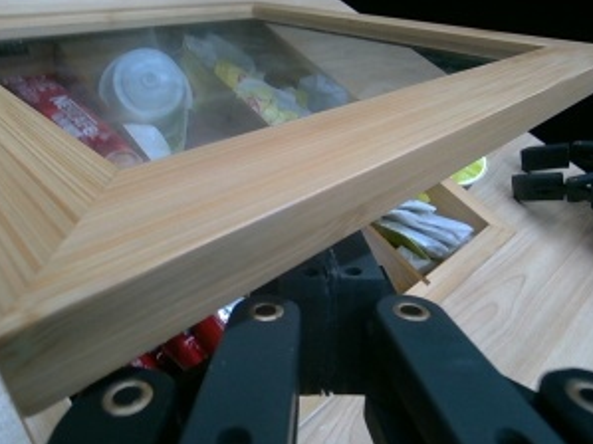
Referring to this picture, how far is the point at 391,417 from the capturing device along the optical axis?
0.234 ft

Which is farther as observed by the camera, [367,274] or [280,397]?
[367,274]

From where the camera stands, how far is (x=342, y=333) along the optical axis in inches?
3.23

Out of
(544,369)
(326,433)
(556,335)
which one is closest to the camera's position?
(326,433)

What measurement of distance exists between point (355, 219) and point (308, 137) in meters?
0.02

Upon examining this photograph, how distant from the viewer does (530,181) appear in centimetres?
38.5

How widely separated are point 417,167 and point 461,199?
16.3cm

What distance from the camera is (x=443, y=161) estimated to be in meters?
0.10

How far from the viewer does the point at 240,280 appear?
6.8 centimetres

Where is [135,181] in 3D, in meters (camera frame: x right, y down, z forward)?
(-0.028, -0.007, 0.072)

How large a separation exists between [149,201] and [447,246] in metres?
0.19

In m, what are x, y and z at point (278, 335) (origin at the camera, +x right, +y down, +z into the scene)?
(-0.003, 0.018, 0.067)

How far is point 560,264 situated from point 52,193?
1.274 ft

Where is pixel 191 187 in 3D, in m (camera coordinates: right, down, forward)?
(-0.018, -0.006, 0.072)

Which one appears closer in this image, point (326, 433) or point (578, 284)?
point (326, 433)

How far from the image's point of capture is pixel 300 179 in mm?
75

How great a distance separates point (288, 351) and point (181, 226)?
24mm

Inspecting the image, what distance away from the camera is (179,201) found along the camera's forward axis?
0.07 m

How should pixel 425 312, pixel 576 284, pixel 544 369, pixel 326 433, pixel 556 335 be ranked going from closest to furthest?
pixel 425 312, pixel 326 433, pixel 544 369, pixel 556 335, pixel 576 284

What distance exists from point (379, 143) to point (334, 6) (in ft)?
1.87

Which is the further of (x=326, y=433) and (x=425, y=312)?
(x=326, y=433)

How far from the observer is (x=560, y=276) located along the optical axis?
0.35 meters

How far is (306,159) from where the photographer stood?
0.08 m
